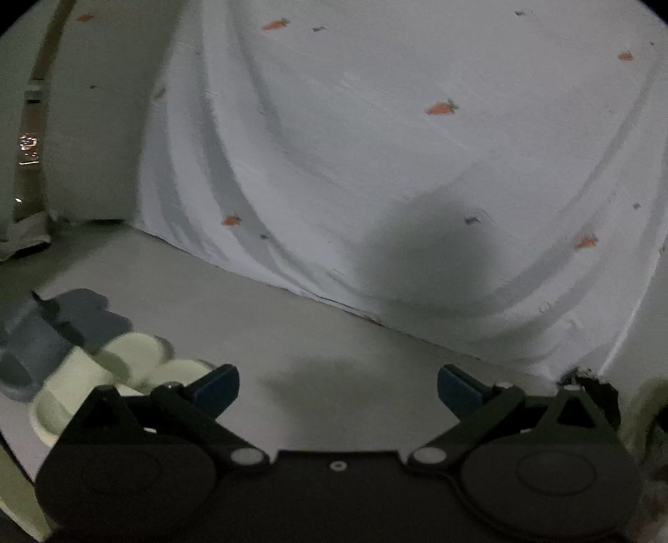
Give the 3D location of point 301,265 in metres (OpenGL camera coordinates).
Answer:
(-0.097, 0.046, -0.736)

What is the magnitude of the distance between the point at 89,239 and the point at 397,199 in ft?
3.049

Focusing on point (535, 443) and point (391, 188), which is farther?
point (391, 188)

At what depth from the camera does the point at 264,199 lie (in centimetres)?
69.9

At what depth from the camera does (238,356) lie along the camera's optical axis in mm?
528

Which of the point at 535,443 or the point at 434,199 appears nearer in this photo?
the point at 535,443

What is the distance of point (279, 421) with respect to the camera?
422 millimetres

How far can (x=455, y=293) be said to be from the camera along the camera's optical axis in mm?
665

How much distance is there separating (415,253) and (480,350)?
0.290 m

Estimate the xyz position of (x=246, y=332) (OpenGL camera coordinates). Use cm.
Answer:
(-19.3, -9.5, -60.1)

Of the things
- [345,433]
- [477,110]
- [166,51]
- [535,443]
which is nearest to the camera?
[535,443]

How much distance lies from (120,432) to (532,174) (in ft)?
2.345

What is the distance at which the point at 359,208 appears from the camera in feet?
2.160

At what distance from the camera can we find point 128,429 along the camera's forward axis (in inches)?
2.31

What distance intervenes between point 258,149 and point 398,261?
16.54 inches

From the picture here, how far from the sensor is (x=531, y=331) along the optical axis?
2.100 feet

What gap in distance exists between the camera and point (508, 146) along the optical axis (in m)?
0.531
